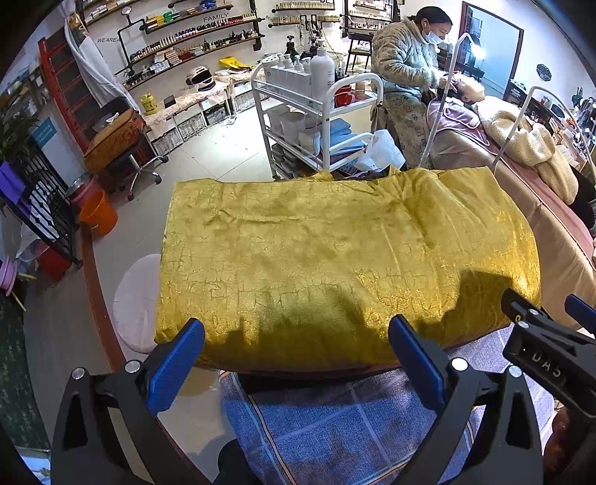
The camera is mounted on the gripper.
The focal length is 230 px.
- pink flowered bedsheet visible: no
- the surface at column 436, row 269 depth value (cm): 20.7
